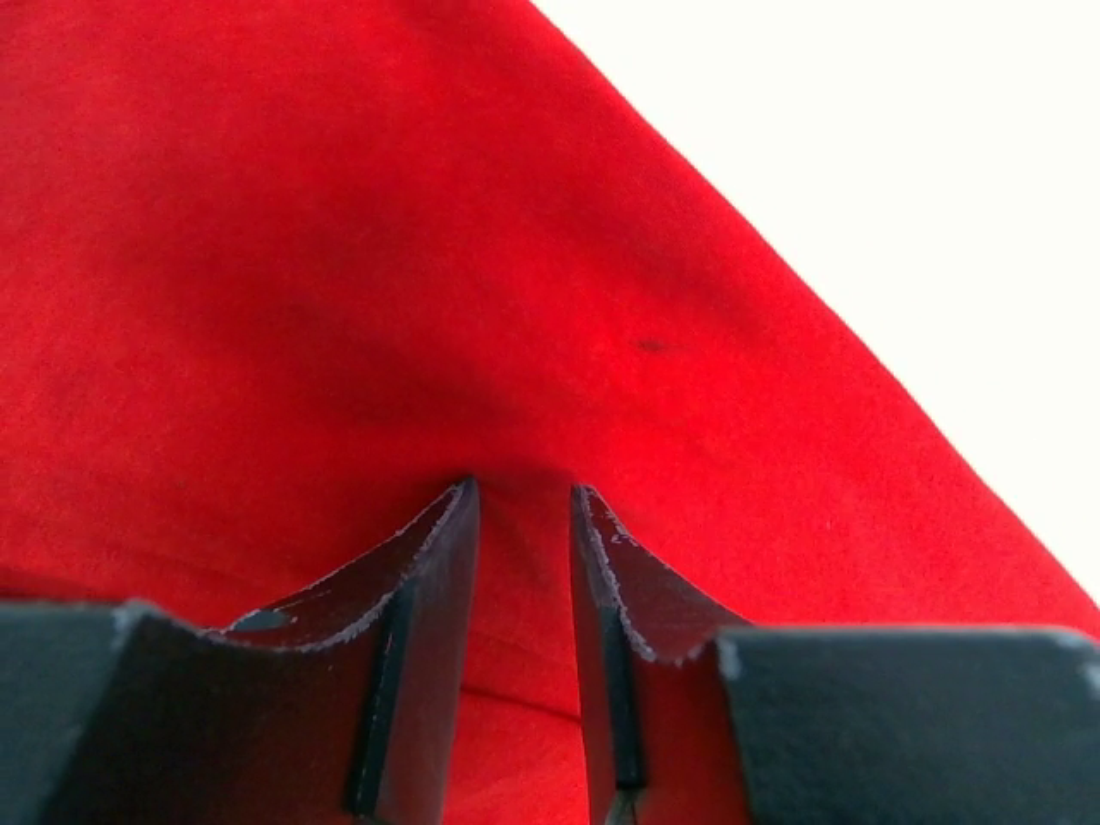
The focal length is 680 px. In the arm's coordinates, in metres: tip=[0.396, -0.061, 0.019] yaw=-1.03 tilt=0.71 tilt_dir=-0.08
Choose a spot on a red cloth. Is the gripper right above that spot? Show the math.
Red cloth: at (341, 258)
Where the gripper would land: (497, 474)
Offset right in the picture ~ -0.031 m
Offset up in the picture ~ 0.051 m
Picture right, in the arm's axes = (cos(yaw), sin(yaw)) = (cos(-1.03), sin(-1.03)) = (0.515, -0.857)
Picture up, in the arm's axes = (-sin(yaw), cos(yaw)) = (0.857, 0.515)
Move = offset right * picture right + offset up * picture up = -0.031 * (0.515, -0.857) + 0.051 * (0.857, 0.515) = (0.028, 0.053) m
New position = tip + move = (0.396, -0.061) + (0.028, 0.053) = (0.424, -0.008) m
Length of the move = sqrt(0.028**2 + 0.053**2) = 0.060 m
Lined up (within 0.02 m)? 0.060 >= 0.02, so no
